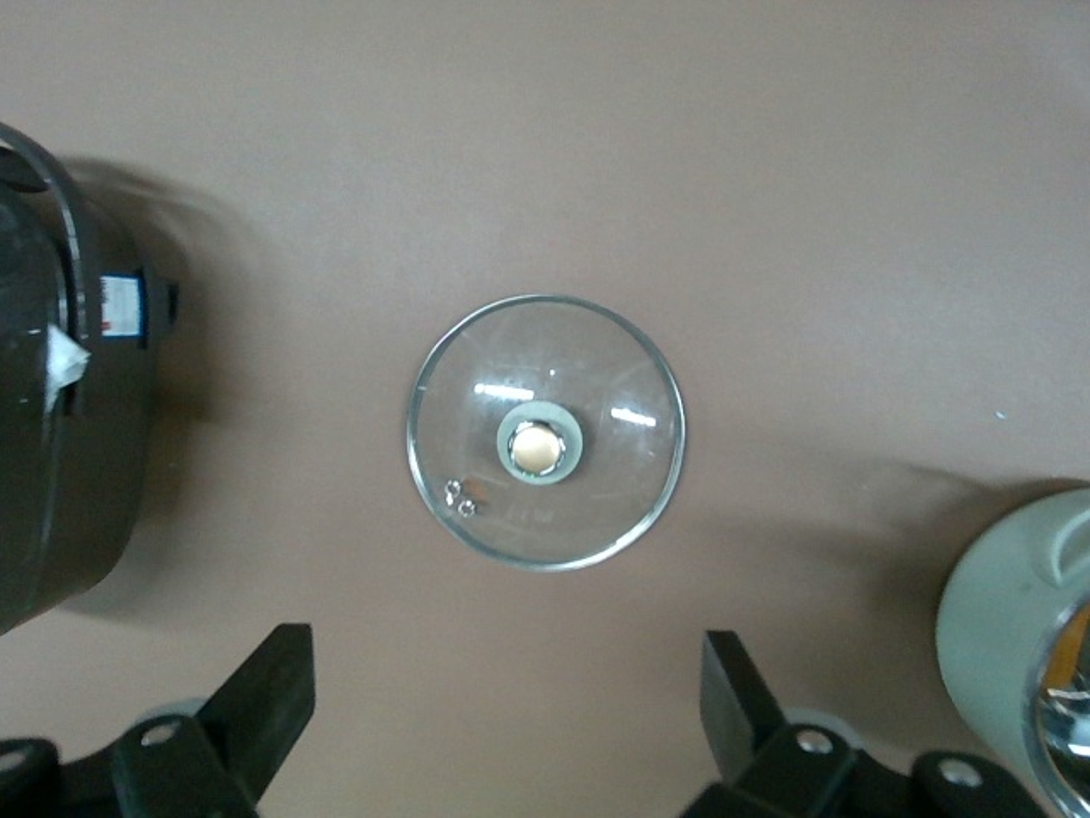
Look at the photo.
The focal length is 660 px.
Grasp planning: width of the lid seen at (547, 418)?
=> 24.1 cm
